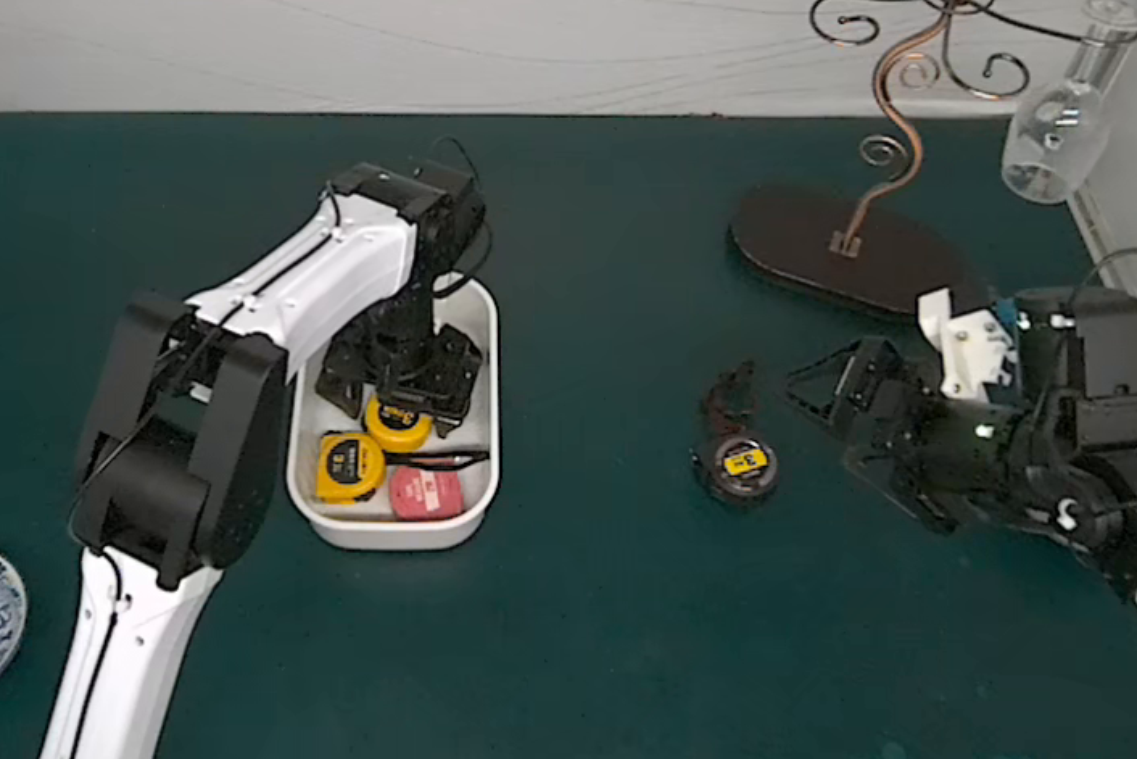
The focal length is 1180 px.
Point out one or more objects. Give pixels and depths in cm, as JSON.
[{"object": "purple black round tape measure", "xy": [746, 463], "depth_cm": 94.4}, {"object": "copper hook stand dark base", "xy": [872, 244], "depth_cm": 110.9}, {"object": "clear wine glass", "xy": [1052, 136], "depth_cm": 90.5}]
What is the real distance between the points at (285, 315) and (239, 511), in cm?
10.8
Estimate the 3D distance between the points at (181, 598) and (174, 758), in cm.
12.7
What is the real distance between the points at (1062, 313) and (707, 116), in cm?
66.7
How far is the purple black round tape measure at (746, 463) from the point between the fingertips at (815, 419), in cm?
15.0
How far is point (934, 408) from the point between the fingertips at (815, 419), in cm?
10.5
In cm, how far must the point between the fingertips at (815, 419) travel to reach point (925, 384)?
10.9
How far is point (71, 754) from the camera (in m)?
0.633
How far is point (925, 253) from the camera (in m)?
1.108
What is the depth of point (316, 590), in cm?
92.4
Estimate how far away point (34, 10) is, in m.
1.149
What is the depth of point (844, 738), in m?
0.850
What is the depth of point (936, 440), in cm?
69.9
